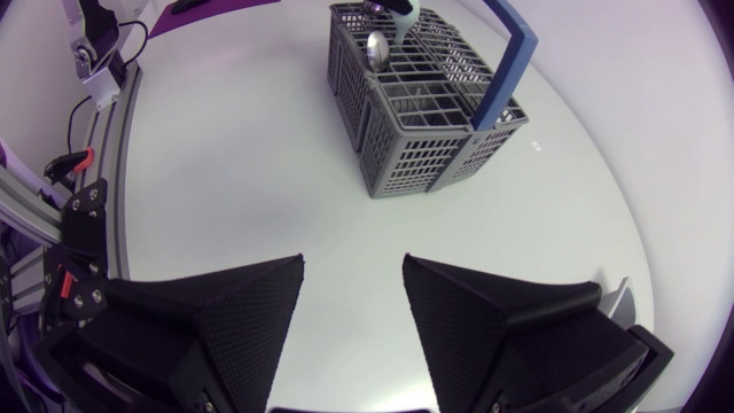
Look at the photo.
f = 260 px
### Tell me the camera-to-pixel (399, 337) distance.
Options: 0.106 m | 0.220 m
0.220 m

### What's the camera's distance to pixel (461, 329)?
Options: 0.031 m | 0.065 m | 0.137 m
0.065 m

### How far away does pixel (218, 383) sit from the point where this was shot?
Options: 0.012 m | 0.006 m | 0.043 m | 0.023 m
0.043 m

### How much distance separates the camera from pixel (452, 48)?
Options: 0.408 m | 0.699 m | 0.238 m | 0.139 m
0.238 m

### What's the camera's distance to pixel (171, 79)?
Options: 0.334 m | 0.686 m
0.334 m

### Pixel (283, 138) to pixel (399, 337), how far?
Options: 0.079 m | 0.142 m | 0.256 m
0.256 m

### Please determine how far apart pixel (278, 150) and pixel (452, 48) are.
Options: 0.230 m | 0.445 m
0.230 m

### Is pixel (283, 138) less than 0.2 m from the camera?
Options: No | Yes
No

